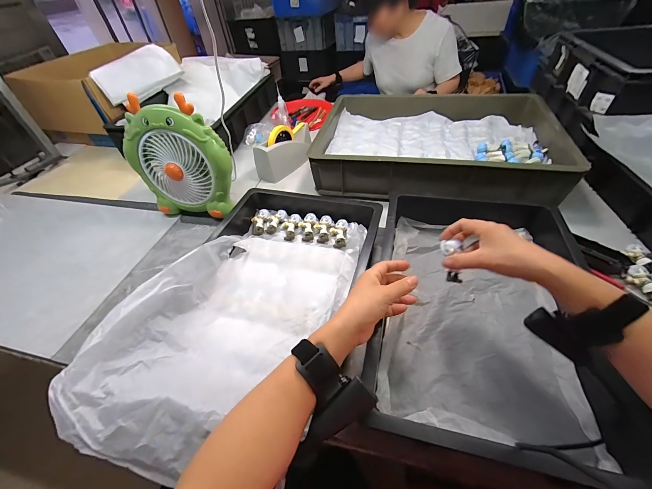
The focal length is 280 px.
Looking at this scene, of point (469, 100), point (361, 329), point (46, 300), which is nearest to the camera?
point (361, 329)

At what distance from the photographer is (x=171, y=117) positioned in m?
0.539

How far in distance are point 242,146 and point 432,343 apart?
82.0 cm

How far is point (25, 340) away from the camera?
475 millimetres

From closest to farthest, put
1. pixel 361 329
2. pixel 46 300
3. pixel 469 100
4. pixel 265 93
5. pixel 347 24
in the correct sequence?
pixel 361 329 < pixel 46 300 < pixel 469 100 < pixel 265 93 < pixel 347 24

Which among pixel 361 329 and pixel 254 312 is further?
pixel 254 312

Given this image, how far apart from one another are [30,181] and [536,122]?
57.04 inches

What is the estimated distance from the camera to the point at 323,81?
1301mm

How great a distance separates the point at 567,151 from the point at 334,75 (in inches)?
40.44

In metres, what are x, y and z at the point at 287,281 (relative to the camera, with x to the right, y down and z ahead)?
(-0.068, 0.067, 0.496)

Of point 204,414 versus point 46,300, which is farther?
point 46,300

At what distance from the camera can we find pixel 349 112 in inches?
35.23

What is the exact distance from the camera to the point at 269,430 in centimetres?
24.3

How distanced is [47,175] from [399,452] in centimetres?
121.4

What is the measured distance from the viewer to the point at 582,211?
0.588 m

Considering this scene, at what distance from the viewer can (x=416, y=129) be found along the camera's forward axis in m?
0.796

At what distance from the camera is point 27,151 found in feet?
4.921

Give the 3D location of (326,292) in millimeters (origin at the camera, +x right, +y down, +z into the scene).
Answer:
(1, 84, 481)

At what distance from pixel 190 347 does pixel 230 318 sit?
0.233 ft

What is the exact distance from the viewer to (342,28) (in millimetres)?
1696

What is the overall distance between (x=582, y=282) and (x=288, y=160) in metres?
0.677

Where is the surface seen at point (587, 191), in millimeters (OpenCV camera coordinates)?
(566, -116, 599)

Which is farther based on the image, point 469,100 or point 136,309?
point 469,100
